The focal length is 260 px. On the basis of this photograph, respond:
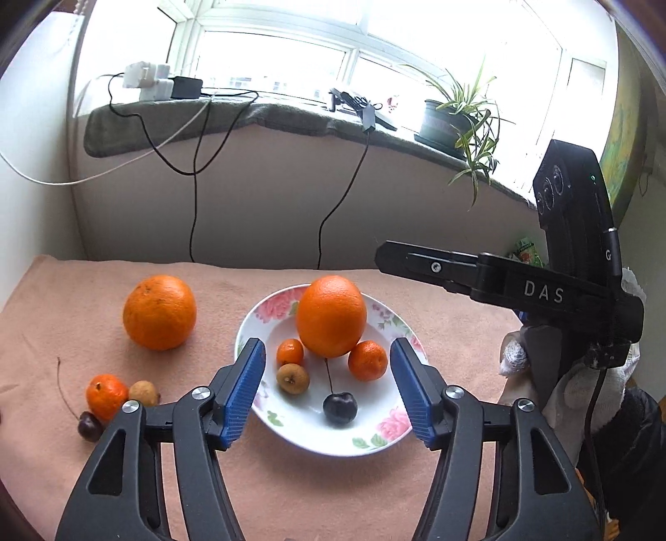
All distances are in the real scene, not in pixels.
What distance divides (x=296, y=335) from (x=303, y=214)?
251 millimetres

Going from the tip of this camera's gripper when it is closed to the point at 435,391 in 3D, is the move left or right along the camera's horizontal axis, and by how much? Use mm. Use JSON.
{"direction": "right", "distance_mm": 37}

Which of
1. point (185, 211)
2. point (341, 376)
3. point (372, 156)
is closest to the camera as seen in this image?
point (341, 376)

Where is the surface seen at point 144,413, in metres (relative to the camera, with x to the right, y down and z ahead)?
(-0.061, 0.046, 0.060)

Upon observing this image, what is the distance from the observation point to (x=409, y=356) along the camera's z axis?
0.323 ft

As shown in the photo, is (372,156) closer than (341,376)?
No

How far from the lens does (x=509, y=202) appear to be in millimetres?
565

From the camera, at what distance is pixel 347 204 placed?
447 mm

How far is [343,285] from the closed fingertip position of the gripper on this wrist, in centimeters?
9.8

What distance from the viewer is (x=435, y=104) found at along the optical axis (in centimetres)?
44.5

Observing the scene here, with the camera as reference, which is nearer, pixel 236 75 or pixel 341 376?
pixel 341 376

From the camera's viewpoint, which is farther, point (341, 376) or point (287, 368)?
point (341, 376)

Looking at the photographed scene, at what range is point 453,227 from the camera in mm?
566

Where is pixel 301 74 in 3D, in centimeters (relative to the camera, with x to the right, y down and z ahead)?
(-11.6, -89.4, 86.8)

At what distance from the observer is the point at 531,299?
0.078m

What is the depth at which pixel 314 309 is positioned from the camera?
0.688 ft

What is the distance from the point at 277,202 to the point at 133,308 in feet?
0.956

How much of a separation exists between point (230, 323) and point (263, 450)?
131 millimetres

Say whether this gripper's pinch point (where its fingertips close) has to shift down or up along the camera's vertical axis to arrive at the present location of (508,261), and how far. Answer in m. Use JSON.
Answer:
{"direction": "up", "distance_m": 0.041}

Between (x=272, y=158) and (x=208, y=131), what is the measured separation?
11.1 cm

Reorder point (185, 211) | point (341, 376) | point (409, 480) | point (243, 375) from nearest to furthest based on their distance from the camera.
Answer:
point (243, 375) < point (409, 480) < point (341, 376) < point (185, 211)

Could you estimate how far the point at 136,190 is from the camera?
0.317 m

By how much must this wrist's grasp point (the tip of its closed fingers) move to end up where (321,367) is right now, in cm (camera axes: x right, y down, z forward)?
(-0.5, 4.9, 9.6)

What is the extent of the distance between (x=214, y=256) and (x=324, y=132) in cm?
28.7

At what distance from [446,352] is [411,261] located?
0.214 meters

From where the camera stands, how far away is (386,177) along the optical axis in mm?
435

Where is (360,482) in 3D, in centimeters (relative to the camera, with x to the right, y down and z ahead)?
(2.5, 16.0, 15.1)
